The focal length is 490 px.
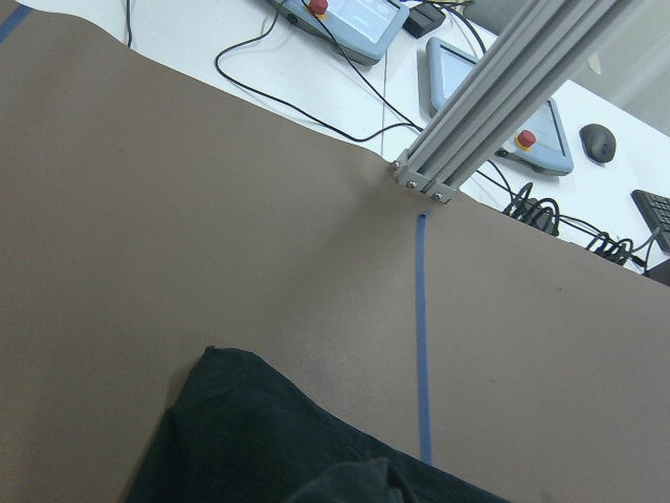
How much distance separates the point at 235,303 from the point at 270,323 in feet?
0.10

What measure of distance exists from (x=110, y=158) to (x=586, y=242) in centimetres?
74.6

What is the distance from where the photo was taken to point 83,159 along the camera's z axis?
368mm

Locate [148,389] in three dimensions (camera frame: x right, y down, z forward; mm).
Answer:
(-117, 84, 304)

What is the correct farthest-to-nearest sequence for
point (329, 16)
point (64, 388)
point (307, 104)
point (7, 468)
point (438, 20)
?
point (438, 20) > point (329, 16) > point (307, 104) > point (64, 388) > point (7, 468)

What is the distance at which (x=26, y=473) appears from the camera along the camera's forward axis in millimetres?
256

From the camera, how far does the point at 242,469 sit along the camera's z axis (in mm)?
282

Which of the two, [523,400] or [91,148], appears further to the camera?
[523,400]

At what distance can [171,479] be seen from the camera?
27.3 cm

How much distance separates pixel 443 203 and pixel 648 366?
29.6cm

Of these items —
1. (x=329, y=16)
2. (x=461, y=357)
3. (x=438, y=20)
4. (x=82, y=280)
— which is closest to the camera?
(x=82, y=280)

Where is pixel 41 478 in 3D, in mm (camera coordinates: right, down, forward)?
(-157, 119, 258)

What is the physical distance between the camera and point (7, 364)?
0.915 feet

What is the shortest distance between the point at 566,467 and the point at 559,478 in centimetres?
1.5

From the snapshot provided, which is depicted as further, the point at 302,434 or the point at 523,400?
the point at 523,400

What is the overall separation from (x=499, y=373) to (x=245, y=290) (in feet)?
0.79

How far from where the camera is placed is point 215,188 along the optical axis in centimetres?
40.8

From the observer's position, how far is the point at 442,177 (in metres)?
0.50

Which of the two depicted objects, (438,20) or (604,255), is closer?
(604,255)

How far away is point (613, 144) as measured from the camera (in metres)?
1.02

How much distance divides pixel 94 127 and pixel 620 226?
2.924ft

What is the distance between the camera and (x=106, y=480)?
0.886 feet

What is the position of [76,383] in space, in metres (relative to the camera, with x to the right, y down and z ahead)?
(-0.154, 0.077, 0.289)
